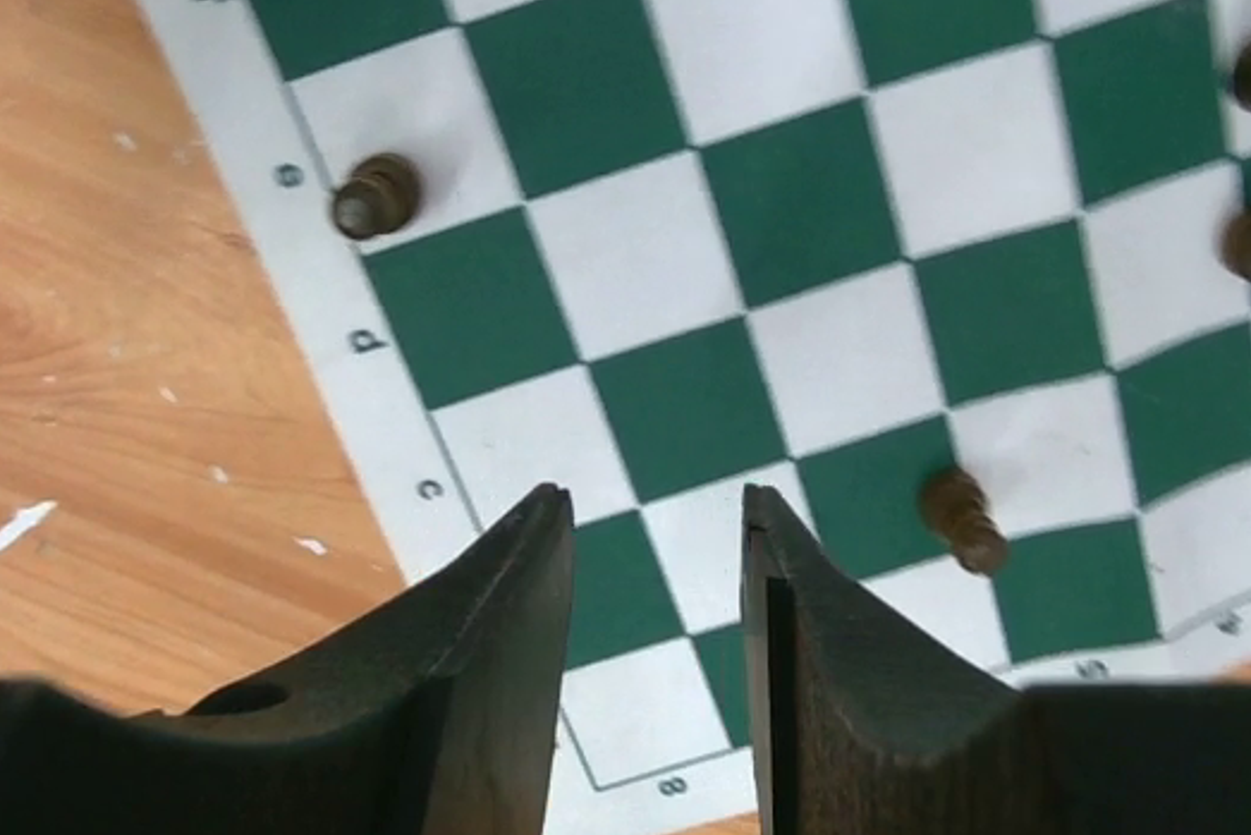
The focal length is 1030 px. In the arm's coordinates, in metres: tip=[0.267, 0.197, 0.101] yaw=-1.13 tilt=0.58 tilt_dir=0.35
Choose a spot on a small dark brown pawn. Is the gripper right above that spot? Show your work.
Small dark brown pawn: at (948, 501)
Going straight down, the gripper lands at: (648, 358)
Gap right in the image ≈ 0.068 m
Gap up in the image ≈ -0.033 m
Image right, in the arm's axes = (cos(yaw), sin(yaw)) = (cos(-1.13), sin(-1.13)) = (0.427, -0.904)
Image up, in the arm's axes = (-sin(yaw), cos(yaw)) = (0.904, 0.427)
Move = gap right × image right + gap up × image up = 0.068 × (0.427, -0.904) + (-0.033) × (0.904, 0.427) = (-0.001, -0.076) m
Target = tip + move = (0.267, 0.197) + (-0.001, -0.076) = (0.266, 0.121) m
Length of the move = √((-0.001)² + (-0.076)²) = 0.076 m
Lined up (within 0.02 m)? 0.076 ≥ 0.02, so no
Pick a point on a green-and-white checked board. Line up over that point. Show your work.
Green-and-white checked board: at (778, 58)
Going straight down, the gripper lands at: (648, 358)
Gap right in the image ≈ 0.028 m
Gap up in the image ≈ 0.063 m
Image right, in the arm's axes = (cos(yaw), sin(yaw)) = (cos(-1.13), sin(-1.13)) = (0.427, -0.904)
Image up, in the arm's axes = (-sin(yaw), cos(yaw)) = (0.904, 0.427)
Move = gap right × image right + gap up × image up = 0.028 × (0.427, -0.904) + 0.063 × (0.904, 0.427) = (0.069, 0.002) m
Target = tip + move = (0.267, 0.197) + (0.069, 0.002) = (0.336, 0.199) m
Length of the move = √(0.069² + 0.002²) = 0.069 m
Lined up to begin with (within 0.02 m)? 0.069 ≥ 0.02, so no
